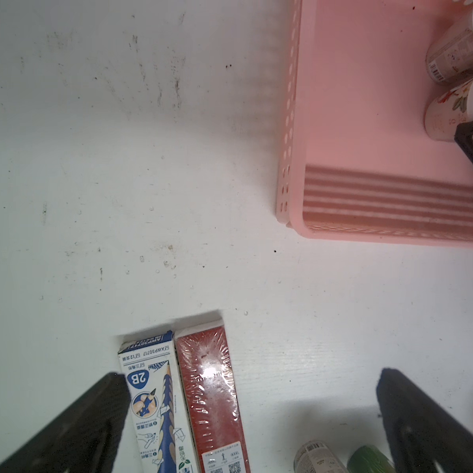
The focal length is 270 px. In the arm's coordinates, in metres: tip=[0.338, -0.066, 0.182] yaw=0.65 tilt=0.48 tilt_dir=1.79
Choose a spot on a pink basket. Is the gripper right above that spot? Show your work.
Pink basket: pixel (371, 183)
Spot straight below the gripper: (217, 281)
Gap right in the picture ≈ 0.168 m
Gap up in the picture ≈ 0.096 m
Picture right, in the arm's axes = (cos(yaw), sin(yaw)) = (cos(0.65), sin(0.65)) = (0.796, 0.605)
Picture up, in the arm's axes = (-sin(yaw), cos(yaw)) = (-0.605, 0.796)
Move = gap right · picture right + gap up · picture up = 0.168 · (0.796, 0.605) + 0.096 · (-0.605, 0.796) = (0.076, 0.178) m
New position = tip + move = (0.338, -0.066) + (0.076, 0.178) = (0.414, 0.112) m
Distance to move = √(0.076² + 0.178²) = 0.194 m
Lined up (within 0.02 m)? 0.194 ≥ 0.02, so no
